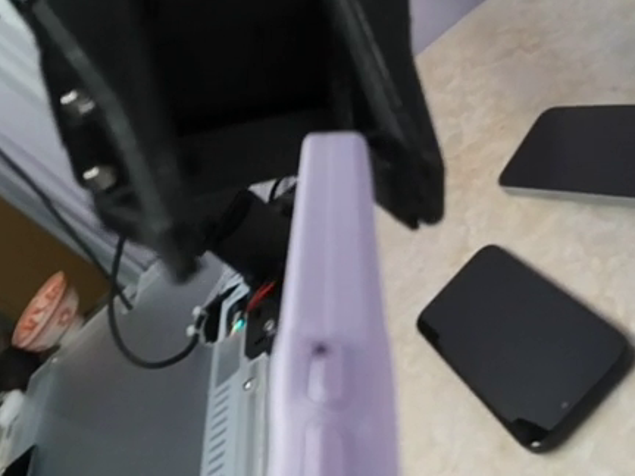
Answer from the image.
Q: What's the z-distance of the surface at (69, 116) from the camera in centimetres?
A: 18.1 centimetres
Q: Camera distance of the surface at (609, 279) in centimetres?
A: 37.1 centimetres
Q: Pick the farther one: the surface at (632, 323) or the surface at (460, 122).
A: the surface at (460, 122)
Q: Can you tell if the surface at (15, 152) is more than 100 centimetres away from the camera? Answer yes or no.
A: no
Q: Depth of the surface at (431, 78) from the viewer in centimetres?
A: 66.5 centimetres
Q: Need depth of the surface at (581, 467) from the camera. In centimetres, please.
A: 31.5 centimetres
